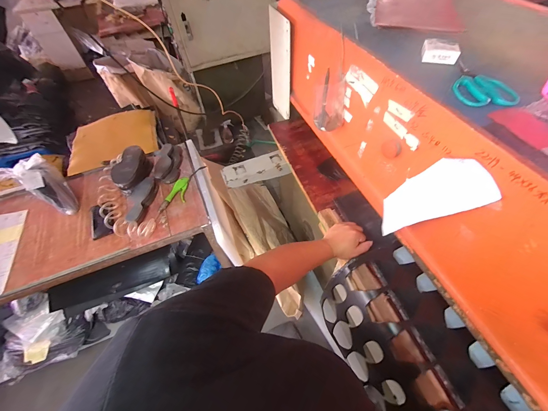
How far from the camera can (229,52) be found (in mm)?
1539

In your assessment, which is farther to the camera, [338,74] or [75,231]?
[75,231]

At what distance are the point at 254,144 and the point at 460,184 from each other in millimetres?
1912

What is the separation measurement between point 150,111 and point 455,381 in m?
2.438

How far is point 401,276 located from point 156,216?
853 mm

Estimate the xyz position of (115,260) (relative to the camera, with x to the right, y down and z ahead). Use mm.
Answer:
(-551, 192, 850)

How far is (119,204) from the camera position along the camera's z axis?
97.5cm

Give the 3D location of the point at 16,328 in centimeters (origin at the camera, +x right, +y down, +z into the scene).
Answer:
(-117.7, 56.3, 112.0)

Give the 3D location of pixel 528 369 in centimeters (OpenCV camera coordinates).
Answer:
(37.3, 24.1, 35.9)

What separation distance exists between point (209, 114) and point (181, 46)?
0.676 m

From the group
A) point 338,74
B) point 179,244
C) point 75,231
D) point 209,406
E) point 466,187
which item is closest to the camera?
point 209,406

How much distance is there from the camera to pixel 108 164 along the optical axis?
1.085 m

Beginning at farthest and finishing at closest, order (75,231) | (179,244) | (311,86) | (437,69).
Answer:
(179,244) > (75,231) > (311,86) > (437,69)

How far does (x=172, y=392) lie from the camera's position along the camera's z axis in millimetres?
161

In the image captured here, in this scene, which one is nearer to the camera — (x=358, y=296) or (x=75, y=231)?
(x=358, y=296)

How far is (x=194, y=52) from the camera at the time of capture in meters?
1.408

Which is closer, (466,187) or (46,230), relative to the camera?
(466,187)

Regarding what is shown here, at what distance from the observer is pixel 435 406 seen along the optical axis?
0.406 meters

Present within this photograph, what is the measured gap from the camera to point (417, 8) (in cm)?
57.9

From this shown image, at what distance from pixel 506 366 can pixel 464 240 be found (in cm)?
20.2

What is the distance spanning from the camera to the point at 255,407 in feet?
0.604

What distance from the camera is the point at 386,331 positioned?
47.8 centimetres

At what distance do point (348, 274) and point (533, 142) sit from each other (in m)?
0.375
